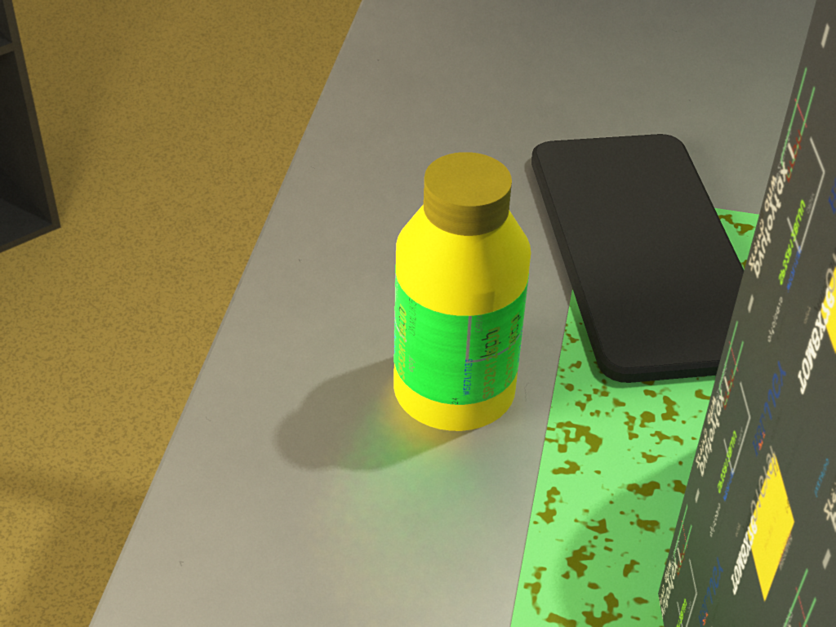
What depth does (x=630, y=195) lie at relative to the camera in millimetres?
591

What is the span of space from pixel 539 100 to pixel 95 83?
1.709 meters

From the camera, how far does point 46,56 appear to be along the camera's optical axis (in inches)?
89.92

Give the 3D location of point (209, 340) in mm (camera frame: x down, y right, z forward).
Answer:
(38, -287, 1787)

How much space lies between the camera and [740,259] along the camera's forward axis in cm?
57.4

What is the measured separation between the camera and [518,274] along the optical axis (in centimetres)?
45.5

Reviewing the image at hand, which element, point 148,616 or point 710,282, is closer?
point 148,616

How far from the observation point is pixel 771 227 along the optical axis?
0.319 m

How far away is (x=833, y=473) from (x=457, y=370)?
0.702 feet

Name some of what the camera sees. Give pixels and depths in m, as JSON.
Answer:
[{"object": "bottle", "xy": [460, 296], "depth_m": 0.449}]

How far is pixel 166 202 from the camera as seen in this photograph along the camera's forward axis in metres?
2.002

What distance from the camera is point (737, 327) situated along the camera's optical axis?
1.143 ft

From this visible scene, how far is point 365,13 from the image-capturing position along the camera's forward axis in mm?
716

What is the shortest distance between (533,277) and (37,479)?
3.893 feet

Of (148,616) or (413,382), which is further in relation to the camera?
(413,382)

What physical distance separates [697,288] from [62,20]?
204.6cm

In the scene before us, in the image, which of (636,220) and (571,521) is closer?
(571,521)

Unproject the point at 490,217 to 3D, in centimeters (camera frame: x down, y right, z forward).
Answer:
(-3.2, 2.4, 43.9)
